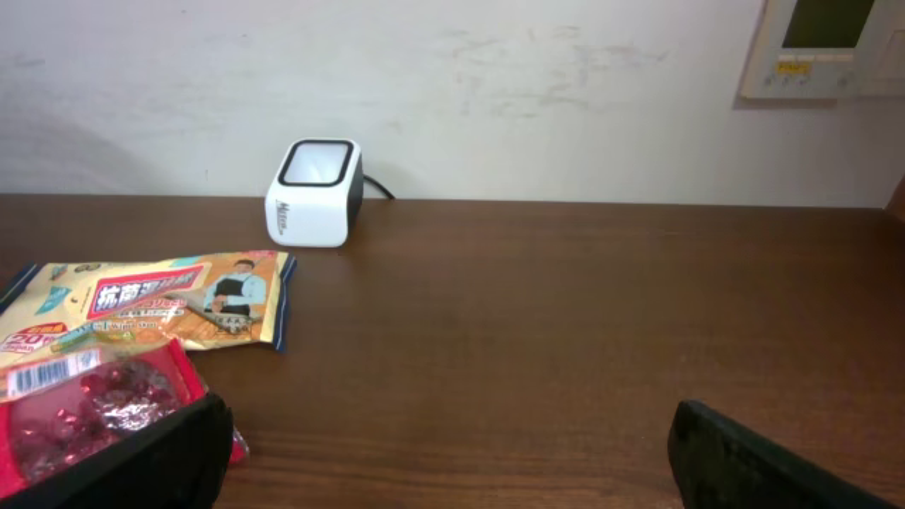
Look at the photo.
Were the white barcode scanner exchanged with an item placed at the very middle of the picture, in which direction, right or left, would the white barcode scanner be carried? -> Right.
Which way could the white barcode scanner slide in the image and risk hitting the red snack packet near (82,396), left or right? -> Left.
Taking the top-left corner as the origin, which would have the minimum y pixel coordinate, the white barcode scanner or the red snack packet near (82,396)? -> The white barcode scanner.
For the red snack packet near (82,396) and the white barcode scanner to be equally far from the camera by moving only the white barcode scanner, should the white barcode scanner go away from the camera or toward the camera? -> Toward the camera.
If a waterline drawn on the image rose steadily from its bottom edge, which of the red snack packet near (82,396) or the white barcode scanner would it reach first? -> The red snack packet.
